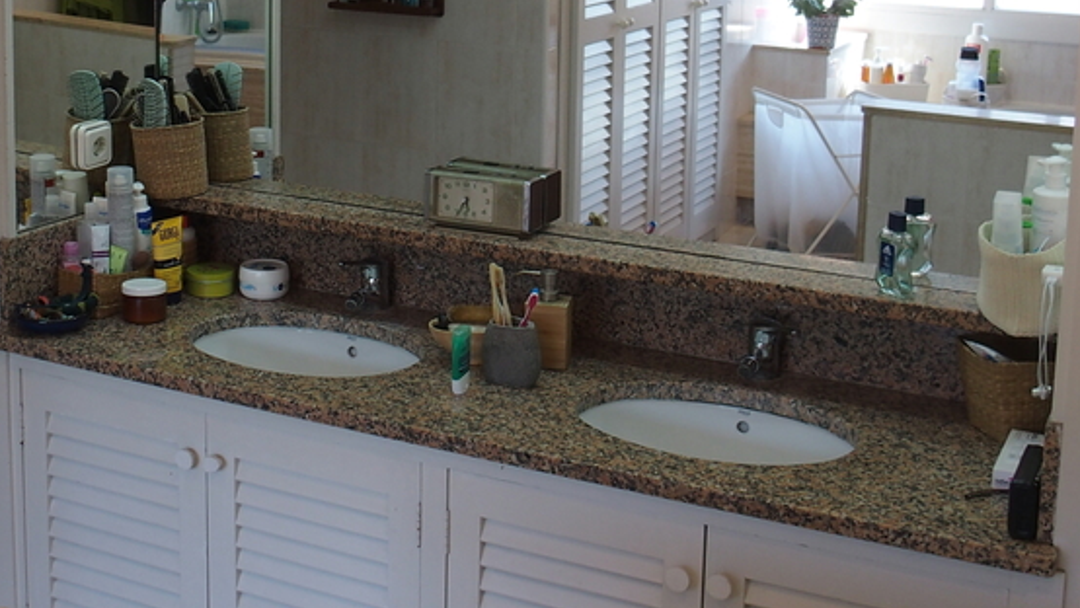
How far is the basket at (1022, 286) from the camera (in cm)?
242.2
